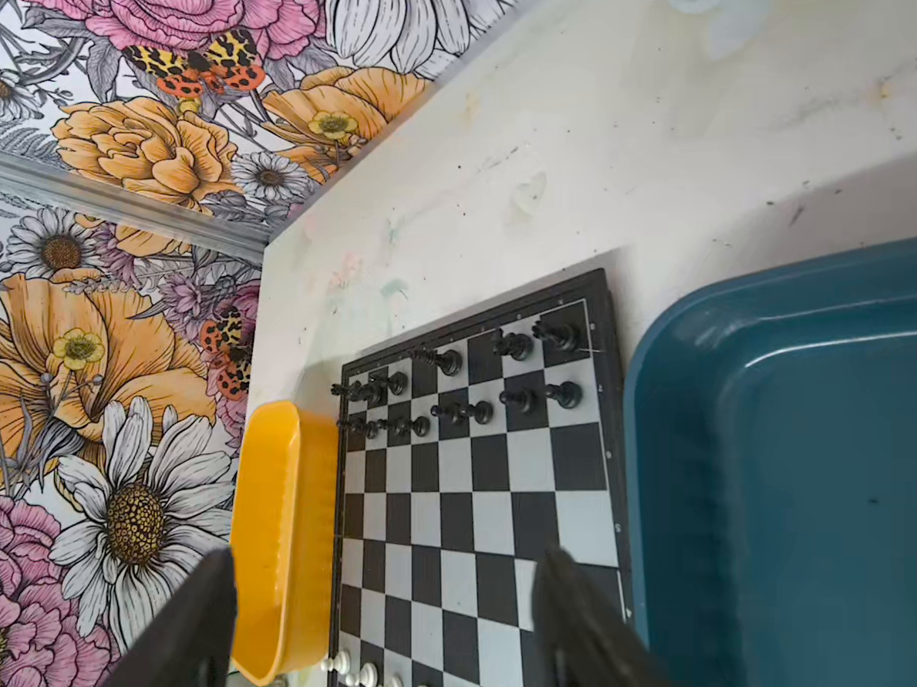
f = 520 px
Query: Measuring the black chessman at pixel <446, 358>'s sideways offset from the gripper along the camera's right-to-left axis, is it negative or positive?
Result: Negative.
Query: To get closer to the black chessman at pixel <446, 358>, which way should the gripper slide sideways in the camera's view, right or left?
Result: Right.
